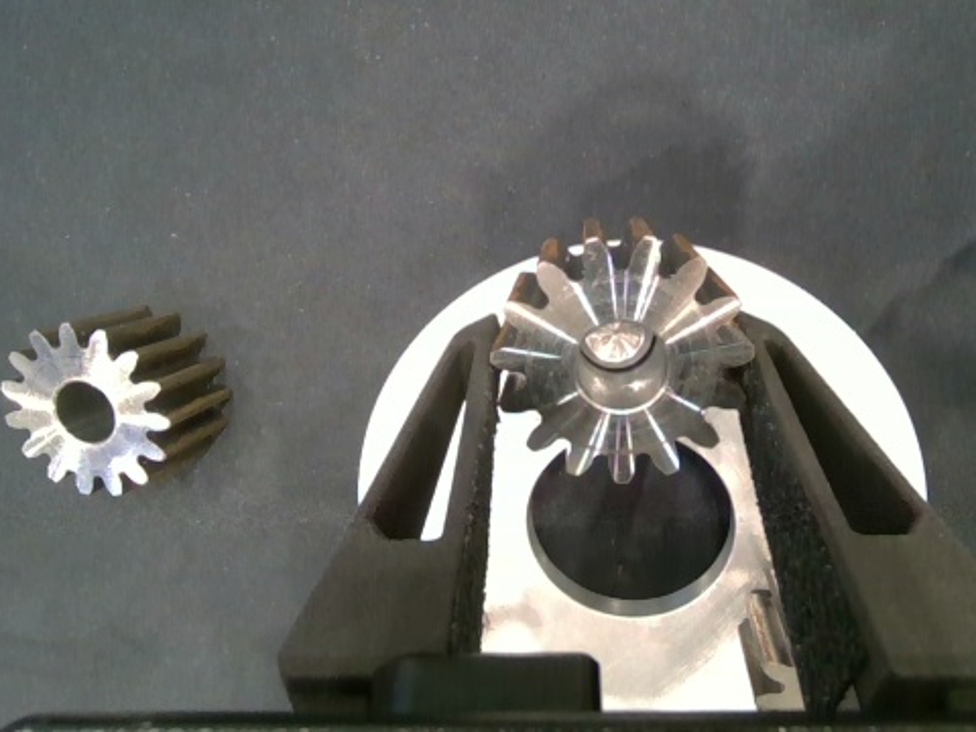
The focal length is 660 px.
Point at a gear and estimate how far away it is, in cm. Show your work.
Pixel: (617, 352)
Endpoints: (506, 305), (733, 400)
Apparent span = √((733 - 506)² + (400 - 305)²) = 246 px
Actual span ≈ 4.1 cm
Distance = focal length · actual span / apparent span = 660 · 4.1 / 246 = 11.0 cm
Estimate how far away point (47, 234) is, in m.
0.171
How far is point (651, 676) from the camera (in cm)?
17.2
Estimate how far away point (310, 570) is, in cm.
18.5
